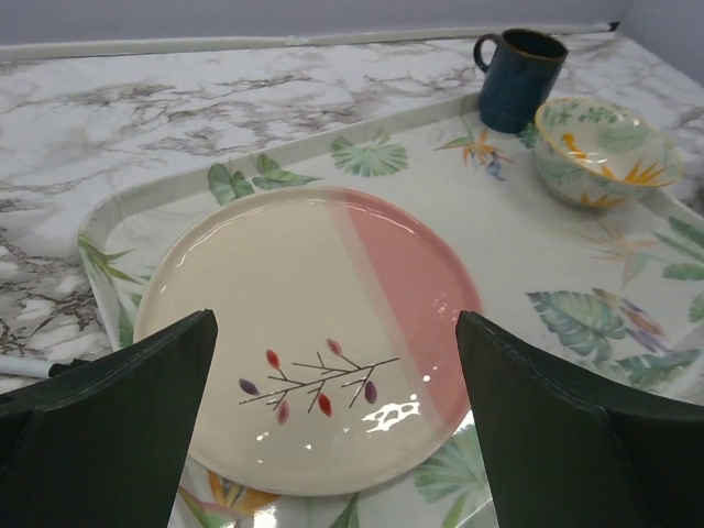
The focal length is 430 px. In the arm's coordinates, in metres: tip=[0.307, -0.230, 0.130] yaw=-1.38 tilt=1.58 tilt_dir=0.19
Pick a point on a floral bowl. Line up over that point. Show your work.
Floral bowl: pixel (600, 156)
Spot straight below the gripper: (322, 430)
Gap right in the picture ~ 0.245 m
Gap up in the picture ~ 0.256 m
Picture right, in the arm's axes = (cos(yaw), sin(yaw)) = (cos(-1.38), sin(-1.38)) = (0.190, -0.982)
Picture up, in the arm's axes = (-sin(yaw), cos(yaw)) = (0.982, 0.190)
Move = gap right * picture right + gap up * picture up = 0.245 * (0.190, -0.982) + 0.256 * (0.982, 0.190) = (0.298, -0.192) m
Target = tip + move = (0.307, -0.230) + (0.298, -0.192) = (0.605, -0.422) m
Length of the move = sqrt(0.298**2 + (-0.192)**2) = 0.354 m
Lined up before the move (within 0.02 m)? 0.354 >= 0.02, so no
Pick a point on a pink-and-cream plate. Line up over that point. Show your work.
Pink-and-cream plate: pixel (336, 296)
Spot straight below the gripper: (322, 430)
Gap right in the picture ~ 0.005 m
Gap up in the picture ~ 0.084 m
Picture right, in the arm's axes = (cos(yaw), sin(yaw)) = (cos(-1.38), sin(-1.38)) = (0.190, -0.982)
Picture up, in the arm's axes = (-sin(yaw), cos(yaw)) = (0.982, 0.190)
Move = gap right * picture right + gap up * picture up = 0.005 * (0.190, -0.982) + 0.084 * (0.982, 0.190) = (0.083, 0.011) m
Target = tip + move = (0.307, -0.230) + (0.083, 0.011) = (0.390, -0.219) m
Length of the move = sqrt(0.083**2 + 0.011**2) = 0.084 m
Lined up before the move (within 0.02 m)? 0.084 >= 0.02, so no
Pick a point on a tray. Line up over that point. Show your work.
Tray: pixel (600, 288)
Spot straight below the gripper: (322, 430)
Gap right in the picture ~ 0.201 m
Gap up in the picture ~ 0.114 m
Picture right, in the arm's axes = (cos(yaw), sin(yaw)) = (cos(-1.38), sin(-1.38)) = (0.190, -0.982)
Picture up, in the arm's axes = (-sin(yaw), cos(yaw)) = (0.982, 0.190)
Move = gap right * picture right + gap up * picture up = 0.201 * (0.190, -0.982) + 0.114 * (0.982, 0.190) = (0.150, -0.176) m
Target = tip + move = (0.307, -0.230) + (0.150, -0.176) = (0.457, -0.406) m
Length of the move = sqrt(0.150**2 + (-0.176)**2) = 0.231 m
Lined up before the move (within 0.02 m)? 0.231 >= 0.02, so no
